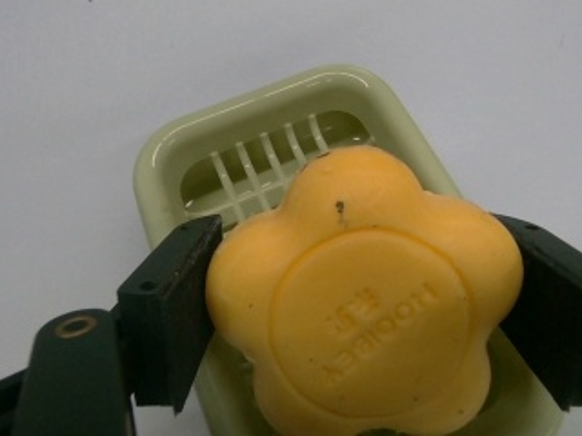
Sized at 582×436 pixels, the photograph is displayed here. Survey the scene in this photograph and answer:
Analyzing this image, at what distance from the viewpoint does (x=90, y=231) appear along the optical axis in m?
0.144

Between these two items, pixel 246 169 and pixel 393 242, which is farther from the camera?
pixel 246 169

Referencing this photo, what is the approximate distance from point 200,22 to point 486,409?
18.0 cm

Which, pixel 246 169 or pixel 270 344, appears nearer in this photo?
pixel 270 344

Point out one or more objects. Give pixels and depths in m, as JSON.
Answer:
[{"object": "pale green soap dish", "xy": [197, 155], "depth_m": 0.125}, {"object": "orange flower-shaped soap", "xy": [368, 307], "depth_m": 0.065}]

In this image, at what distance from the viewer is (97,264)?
0.139 meters

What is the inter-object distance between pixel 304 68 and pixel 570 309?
0.437 feet

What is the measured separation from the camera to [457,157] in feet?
0.481

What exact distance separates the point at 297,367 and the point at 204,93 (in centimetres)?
12.7

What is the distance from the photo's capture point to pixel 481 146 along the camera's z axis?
0.148 metres

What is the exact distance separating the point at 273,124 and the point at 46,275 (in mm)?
94

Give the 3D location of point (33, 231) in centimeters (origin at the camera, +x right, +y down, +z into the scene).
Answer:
(-9.2, 0.5, 14.5)

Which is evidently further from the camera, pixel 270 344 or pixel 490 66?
pixel 490 66

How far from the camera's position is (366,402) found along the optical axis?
0.068 m

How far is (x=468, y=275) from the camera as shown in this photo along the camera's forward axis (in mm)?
64

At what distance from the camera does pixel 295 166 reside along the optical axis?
0.134 meters

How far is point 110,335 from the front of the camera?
0.063 metres

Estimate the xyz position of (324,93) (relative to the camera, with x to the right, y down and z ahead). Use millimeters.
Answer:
(11, -40, 127)
